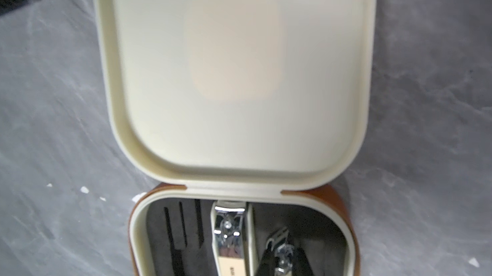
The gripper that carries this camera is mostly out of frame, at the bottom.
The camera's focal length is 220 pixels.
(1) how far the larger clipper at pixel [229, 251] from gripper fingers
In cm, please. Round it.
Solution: 2 centimeters
